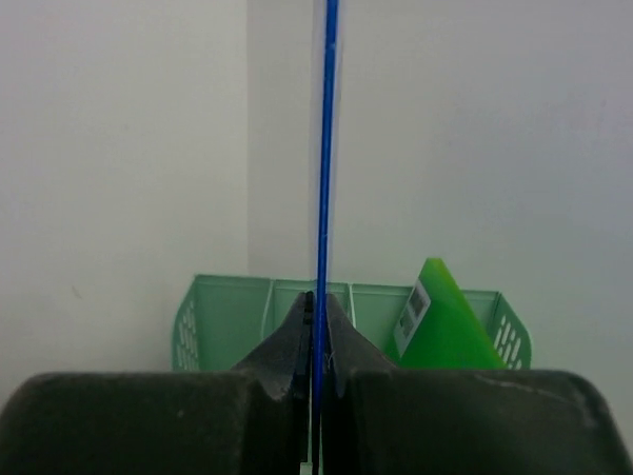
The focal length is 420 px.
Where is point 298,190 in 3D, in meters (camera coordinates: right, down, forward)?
(-0.028, -0.076, 0.665)

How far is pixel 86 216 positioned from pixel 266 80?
336 mm

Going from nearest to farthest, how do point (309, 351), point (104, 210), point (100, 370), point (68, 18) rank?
point (309, 351) → point (68, 18) → point (104, 210) → point (100, 370)

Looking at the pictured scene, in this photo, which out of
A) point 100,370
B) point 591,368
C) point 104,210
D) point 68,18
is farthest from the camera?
point 100,370

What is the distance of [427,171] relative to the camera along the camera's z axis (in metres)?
0.499

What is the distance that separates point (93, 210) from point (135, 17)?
0.262 metres

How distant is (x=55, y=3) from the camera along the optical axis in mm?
470

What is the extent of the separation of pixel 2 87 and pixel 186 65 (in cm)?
23.0

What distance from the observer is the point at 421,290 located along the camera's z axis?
399 millimetres

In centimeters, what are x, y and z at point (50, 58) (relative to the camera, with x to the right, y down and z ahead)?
(-31.3, -21.0, 48.3)

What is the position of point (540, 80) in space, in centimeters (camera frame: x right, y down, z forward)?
(21.8, -15.3, 39.7)

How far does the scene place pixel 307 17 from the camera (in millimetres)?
575

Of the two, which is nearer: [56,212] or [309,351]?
[309,351]

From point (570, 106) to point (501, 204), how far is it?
11.3 cm

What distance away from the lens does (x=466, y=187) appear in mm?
469

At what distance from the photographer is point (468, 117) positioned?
1.481 feet

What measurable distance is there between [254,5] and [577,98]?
1.577 ft

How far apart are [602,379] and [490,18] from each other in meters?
0.385

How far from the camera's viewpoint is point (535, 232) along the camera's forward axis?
0.427 m

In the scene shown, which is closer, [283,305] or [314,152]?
[283,305]

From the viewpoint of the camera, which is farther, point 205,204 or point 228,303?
point 205,204

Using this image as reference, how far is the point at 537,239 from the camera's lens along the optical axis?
1.399 ft

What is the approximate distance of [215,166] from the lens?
0.688m
